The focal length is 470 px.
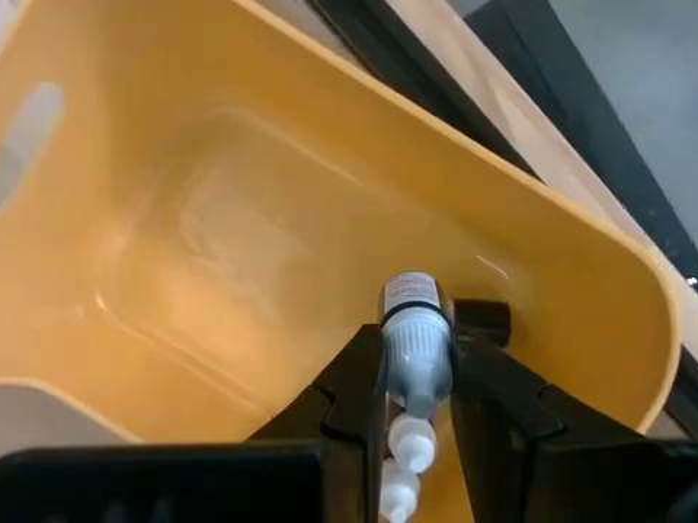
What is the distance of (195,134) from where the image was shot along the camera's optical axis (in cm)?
20.4

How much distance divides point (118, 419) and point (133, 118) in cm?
11.2

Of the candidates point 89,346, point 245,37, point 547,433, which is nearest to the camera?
point 547,433

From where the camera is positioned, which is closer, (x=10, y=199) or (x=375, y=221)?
(x=10, y=199)

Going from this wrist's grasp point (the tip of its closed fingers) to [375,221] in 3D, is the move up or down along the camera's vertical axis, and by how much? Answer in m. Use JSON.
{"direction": "up", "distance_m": 0.036}

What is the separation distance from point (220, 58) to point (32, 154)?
69 millimetres

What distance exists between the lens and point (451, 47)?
20.0 centimetres

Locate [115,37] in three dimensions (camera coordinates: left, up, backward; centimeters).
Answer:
(7.4, 7.1, -15.3)

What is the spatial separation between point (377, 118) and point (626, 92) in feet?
3.572

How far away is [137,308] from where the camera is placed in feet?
0.691

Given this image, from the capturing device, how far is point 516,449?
0.203ft

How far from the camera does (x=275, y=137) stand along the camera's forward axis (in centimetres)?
20.2

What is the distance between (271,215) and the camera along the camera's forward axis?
0.205 meters

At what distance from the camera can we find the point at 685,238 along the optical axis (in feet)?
3.282

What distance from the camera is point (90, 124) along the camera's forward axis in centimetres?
17.0

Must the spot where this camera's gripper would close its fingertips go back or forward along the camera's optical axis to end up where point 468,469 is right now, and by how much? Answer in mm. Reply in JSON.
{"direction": "back", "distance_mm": 25}

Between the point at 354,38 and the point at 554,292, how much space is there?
0.130m

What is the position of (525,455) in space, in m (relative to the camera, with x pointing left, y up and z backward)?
(-0.023, -0.025, -0.059)

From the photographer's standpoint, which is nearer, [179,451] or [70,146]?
[179,451]

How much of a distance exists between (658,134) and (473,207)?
1.074 metres

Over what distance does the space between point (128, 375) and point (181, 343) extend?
0.082 ft

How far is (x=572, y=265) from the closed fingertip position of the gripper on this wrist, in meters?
0.080

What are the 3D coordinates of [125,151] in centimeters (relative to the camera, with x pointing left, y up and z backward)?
(8.9, 4.4, -19.3)

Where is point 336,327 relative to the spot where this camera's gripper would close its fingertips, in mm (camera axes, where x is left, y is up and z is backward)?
(22, -10, -97)

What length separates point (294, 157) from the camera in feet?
0.662

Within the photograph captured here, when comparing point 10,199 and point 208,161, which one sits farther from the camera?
point 208,161

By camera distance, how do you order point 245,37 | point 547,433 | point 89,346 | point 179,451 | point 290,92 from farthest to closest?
point 89,346
point 290,92
point 245,37
point 547,433
point 179,451
